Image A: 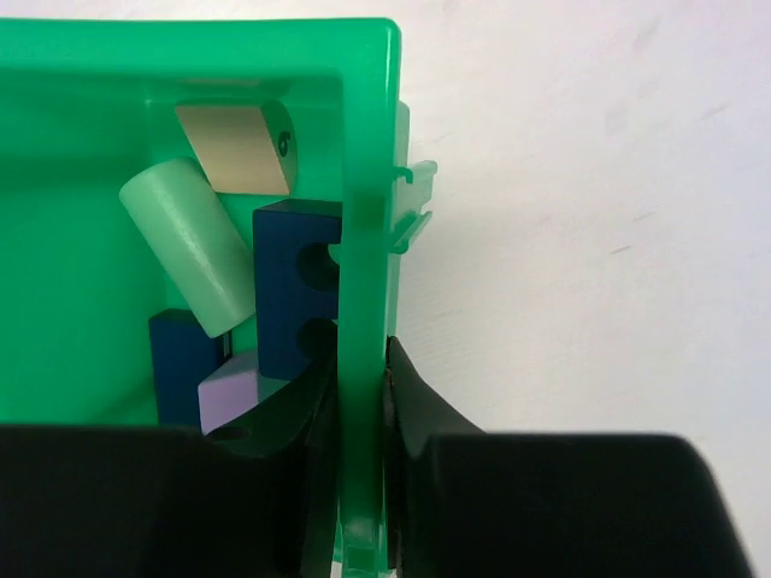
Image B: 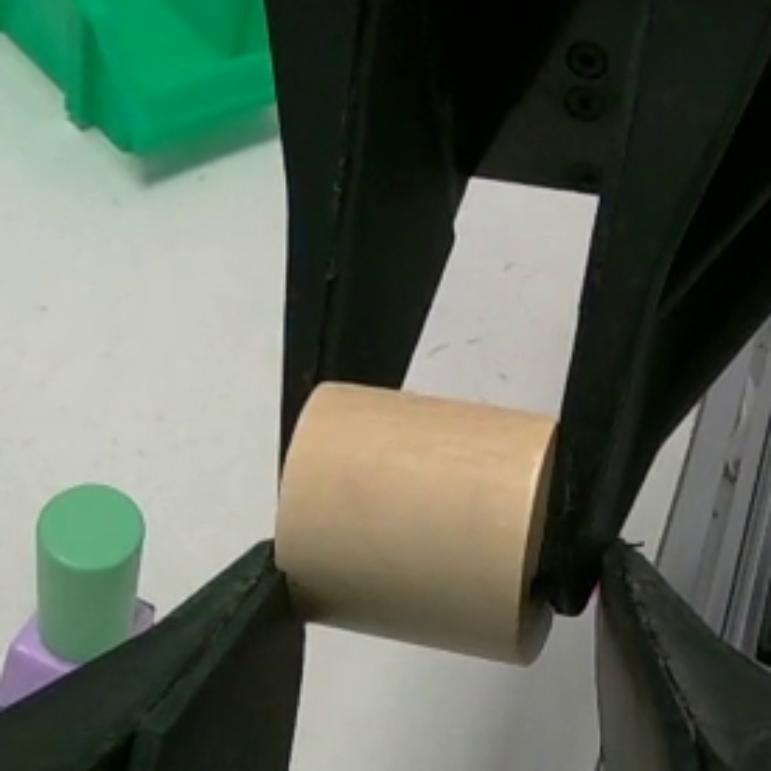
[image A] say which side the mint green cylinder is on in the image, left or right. Left
